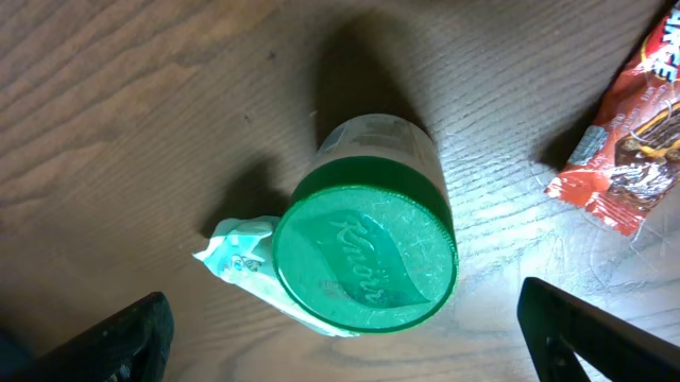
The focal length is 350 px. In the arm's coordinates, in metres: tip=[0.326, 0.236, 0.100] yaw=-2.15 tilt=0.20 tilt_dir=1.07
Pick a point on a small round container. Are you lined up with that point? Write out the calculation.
Small round container: pixel (367, 255)
Spot straight below the gripper: (350, 263)
Gap right in the image ≈ 0.004 m
Gap up in the image ≈ 0.004 m
Image right, in the arm's axes = (cos(yaw), sin(yaw)) = (cos(-2.15), sin(-2.15)) = (-0.547, -0.837)
Image up, in the arm's axes = (-sin(yaw), cos(yaw)) = (0.837, -0.547)
Move = gap right · image right + gap up · image up = 0.004 · (-0.547, -0.837) + 0.004 · (0.837, -0.547) = (0.001, -0.006) m
New position = tip + move = (0.326, 0.236) + (0.001, -0.006) = (0.327, 0.230) m
Length of the move = √(0.001² + (-0.006)²) = 0.006 m
Lined up (within 0.02 m)? 0.006 < 0.02, so yes
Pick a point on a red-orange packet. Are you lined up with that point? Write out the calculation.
Red-orange packet: pixel (619, 175)
Spot straight below the gripper: (350, 263)
Gap right in the image ≈ 0.109 m
Gap up in the image ≈ 0.013 m
Image right, in the arm's axes = (cos(yaw), sin(yaw)) = (cos(-2.15), sin(-2.15)) = (-0.547, -0.837)
Image up, in the arm's axes = (-sin(yaw), cos(yaw)) = (0.837, -0.547)
Move = gap right · image right + gap up · image up = 0.109 · (-0.547, -0.837) + 0.013 · (0.837, -0.547) = (-0.049, -0.098) m
New position = tip + move = (0.326, 0.236) + (-0.049, -0.098) = (0.277, 0.138) m
Length of the move = √((-0.049)² + (-0.098)²) = 0.110 m
Lined up (within 0.02 m)? 0.110 ≥ 0.02, so no
